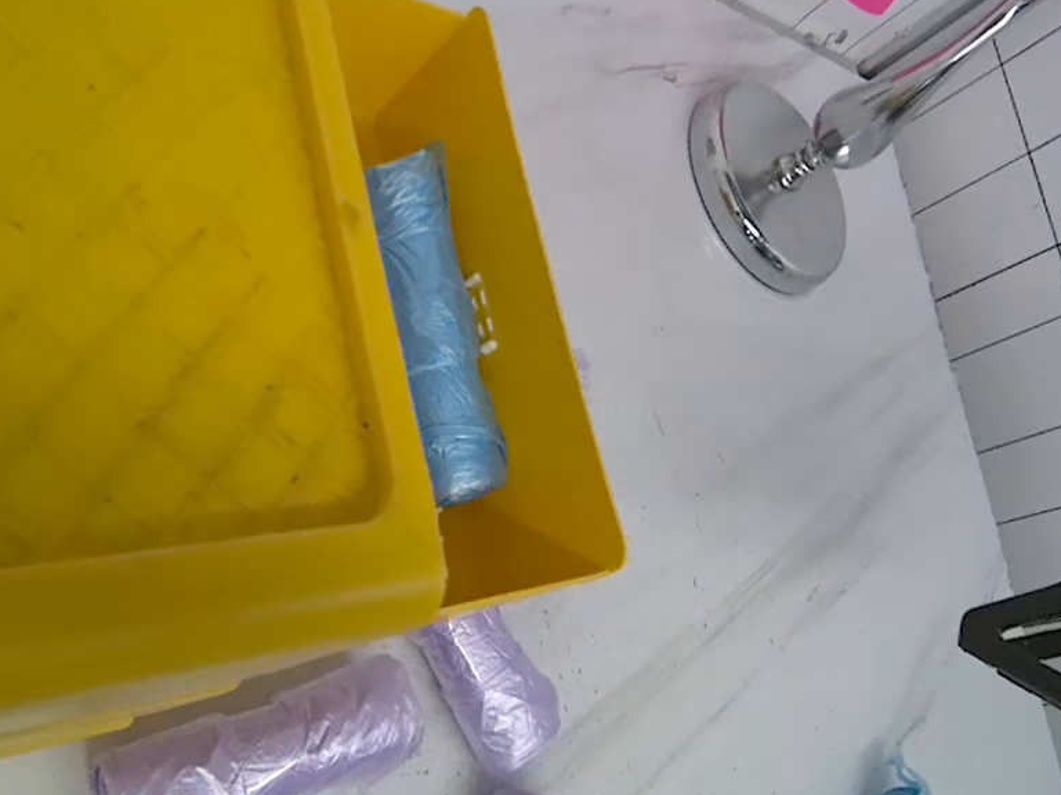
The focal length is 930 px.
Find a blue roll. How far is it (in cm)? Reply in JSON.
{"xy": [412, 209], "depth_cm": 30.2}
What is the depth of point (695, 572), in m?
0.511
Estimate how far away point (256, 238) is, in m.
0.137
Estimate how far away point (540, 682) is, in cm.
38.8
